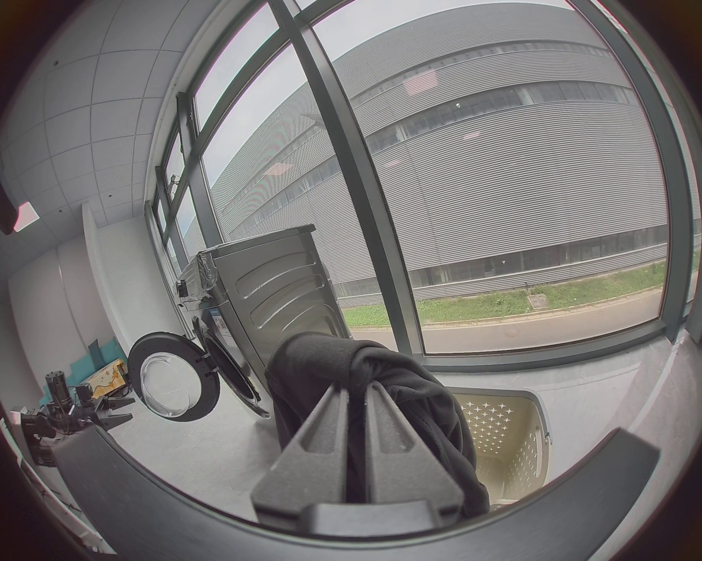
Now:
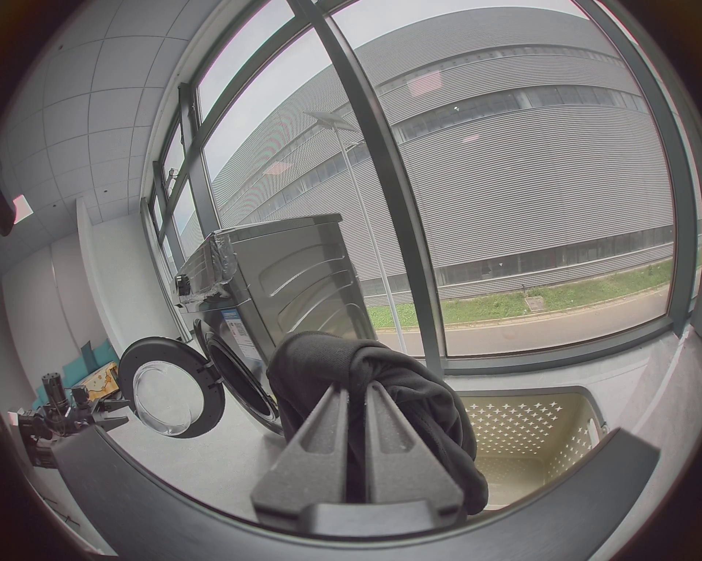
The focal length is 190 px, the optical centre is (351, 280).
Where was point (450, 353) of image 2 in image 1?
[429, 350]
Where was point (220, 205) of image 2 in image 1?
[220, 209]
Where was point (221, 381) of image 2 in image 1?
[216, 370]
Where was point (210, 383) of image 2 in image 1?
[207, 371]
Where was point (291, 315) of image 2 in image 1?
[262, 313]
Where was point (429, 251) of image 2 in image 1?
[401, 255]
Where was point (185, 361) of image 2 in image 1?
[186, 352]
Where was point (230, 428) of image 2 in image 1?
[225, 416]
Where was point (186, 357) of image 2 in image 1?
[187, 349]
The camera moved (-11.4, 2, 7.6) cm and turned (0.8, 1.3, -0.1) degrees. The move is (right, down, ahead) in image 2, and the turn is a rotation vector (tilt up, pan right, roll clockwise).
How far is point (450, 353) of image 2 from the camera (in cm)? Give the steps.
Match in image 1: (429, 350)
Lens distortion: too large to triangulate
Estimated depth ≈ 83.4 cm
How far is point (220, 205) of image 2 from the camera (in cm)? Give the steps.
Match in image 1: (220, 209)
Lens distortion: too large to triangulate
Estimated depth ≈ 133.9 cm
